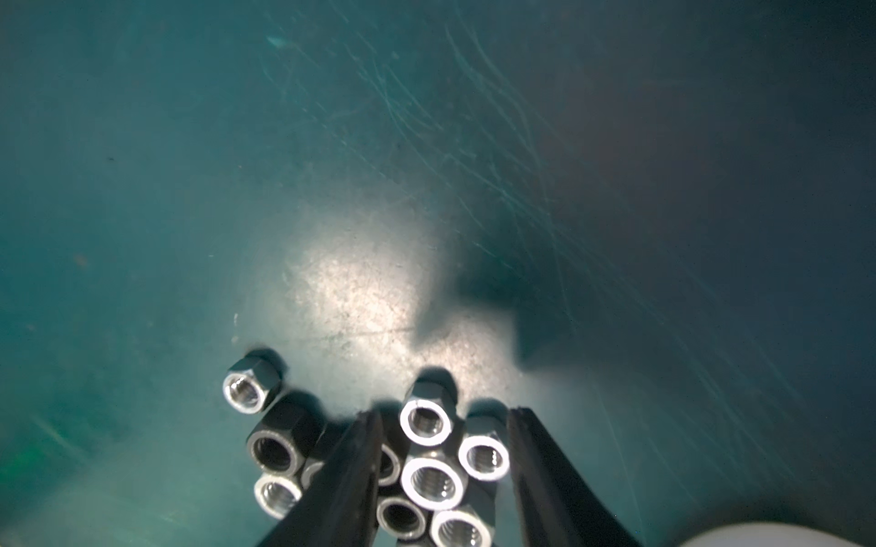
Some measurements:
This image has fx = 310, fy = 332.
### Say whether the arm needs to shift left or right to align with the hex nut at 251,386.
My answer: left.

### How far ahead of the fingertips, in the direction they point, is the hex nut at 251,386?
Around 1.2 in to go.

